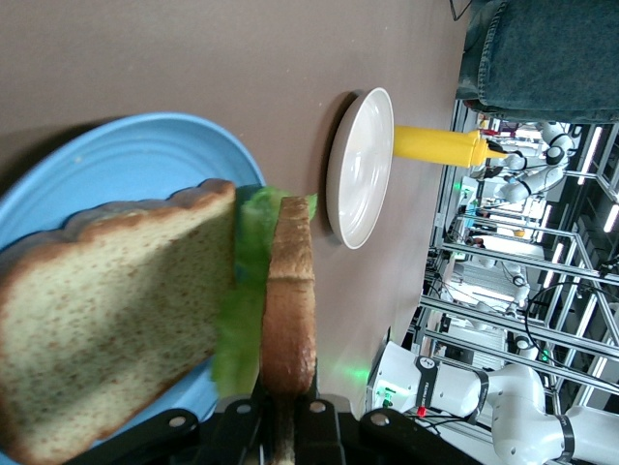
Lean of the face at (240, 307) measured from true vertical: 10 deg
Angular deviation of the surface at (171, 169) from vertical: 78 deg
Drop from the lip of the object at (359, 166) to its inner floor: 1.9 cm
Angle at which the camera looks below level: 24 deg
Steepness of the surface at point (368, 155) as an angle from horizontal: 6 deg
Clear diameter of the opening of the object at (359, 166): 18.7 cm
